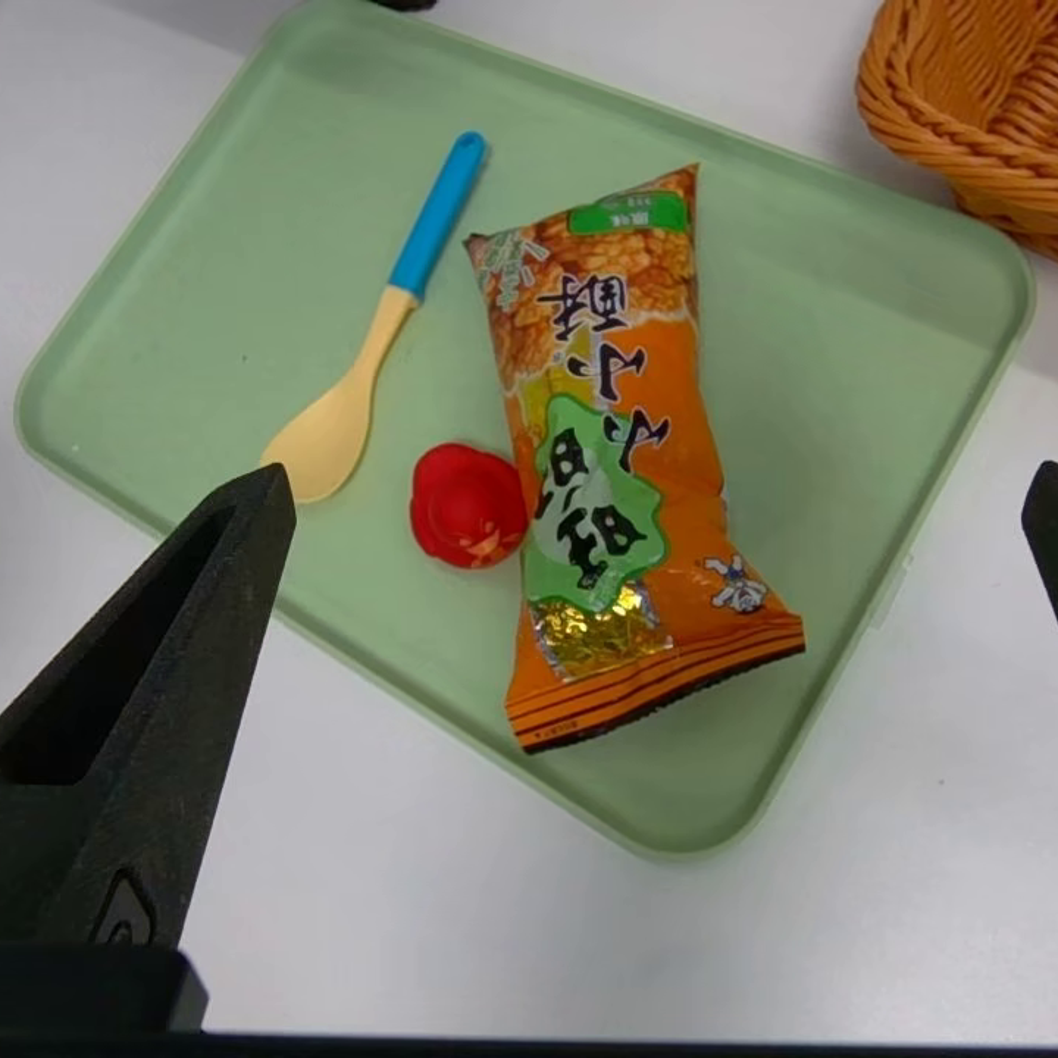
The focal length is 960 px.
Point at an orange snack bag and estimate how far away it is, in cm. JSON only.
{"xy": [654, 614], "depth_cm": 31.0}
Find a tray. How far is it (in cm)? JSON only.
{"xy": [863, 288], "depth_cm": 37.7}
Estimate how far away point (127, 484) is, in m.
0.43
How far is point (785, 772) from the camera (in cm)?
32.7
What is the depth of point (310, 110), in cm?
46.6
